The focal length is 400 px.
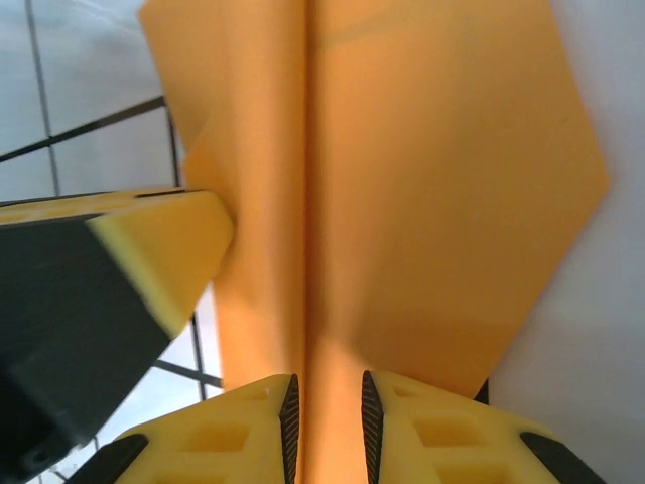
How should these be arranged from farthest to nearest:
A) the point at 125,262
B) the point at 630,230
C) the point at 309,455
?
the point at 309,455 > the point at 125,262 > the point at 630,230

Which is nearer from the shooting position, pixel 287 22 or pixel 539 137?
pixel 539 137

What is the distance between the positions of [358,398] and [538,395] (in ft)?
0.14

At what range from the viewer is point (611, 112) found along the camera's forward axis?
0.07m

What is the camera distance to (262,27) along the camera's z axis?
0.317 feet

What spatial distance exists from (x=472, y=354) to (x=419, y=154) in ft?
0.15

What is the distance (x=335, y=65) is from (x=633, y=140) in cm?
6.3

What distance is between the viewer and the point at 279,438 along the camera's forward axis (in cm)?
6.9

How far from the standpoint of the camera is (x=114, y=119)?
157 mm

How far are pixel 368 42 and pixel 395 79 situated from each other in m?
0.01

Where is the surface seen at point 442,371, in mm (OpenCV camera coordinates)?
(28, 29, 91)

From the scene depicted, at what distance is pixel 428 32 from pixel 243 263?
76 mm

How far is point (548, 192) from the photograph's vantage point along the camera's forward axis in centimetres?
7.4

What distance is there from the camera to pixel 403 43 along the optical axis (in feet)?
0.28

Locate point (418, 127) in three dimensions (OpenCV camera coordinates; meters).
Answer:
(0.021, -0.026, 0.086)

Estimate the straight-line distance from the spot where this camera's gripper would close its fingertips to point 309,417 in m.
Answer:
0.03

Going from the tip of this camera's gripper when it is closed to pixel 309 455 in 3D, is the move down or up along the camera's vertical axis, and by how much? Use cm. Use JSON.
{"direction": "down", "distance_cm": 2.9}

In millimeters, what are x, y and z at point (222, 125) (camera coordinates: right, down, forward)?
(-30, -36, 119)

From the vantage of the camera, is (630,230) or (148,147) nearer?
(630,230)

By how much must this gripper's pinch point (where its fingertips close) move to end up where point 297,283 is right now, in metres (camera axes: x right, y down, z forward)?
(-0.009, -0.024, 0.016)

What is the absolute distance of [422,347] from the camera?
3.67 inches

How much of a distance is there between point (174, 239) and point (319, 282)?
39 millimetres

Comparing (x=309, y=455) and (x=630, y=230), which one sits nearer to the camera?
(x=630, y=230)

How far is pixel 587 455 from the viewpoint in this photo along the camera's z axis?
0.08 meters

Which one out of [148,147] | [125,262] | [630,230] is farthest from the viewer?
[148,147]

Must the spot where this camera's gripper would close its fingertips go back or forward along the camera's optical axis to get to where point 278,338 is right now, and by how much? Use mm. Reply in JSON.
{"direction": "forward", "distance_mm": 18}

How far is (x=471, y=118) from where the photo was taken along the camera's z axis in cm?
8.0
